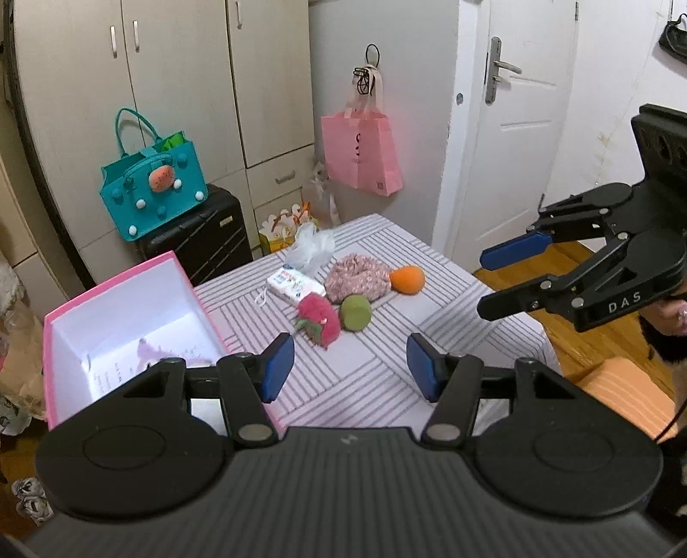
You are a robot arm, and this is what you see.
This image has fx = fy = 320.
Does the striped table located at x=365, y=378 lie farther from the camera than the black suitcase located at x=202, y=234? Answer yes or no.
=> No.
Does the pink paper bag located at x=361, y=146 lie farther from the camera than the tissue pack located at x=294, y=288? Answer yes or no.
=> Yes.
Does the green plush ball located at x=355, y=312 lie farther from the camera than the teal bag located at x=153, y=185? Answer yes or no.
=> No.
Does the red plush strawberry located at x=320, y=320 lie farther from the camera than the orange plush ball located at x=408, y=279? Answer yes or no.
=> No.
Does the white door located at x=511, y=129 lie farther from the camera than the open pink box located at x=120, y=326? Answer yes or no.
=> Yes.
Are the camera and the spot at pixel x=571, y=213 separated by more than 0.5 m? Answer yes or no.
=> No.
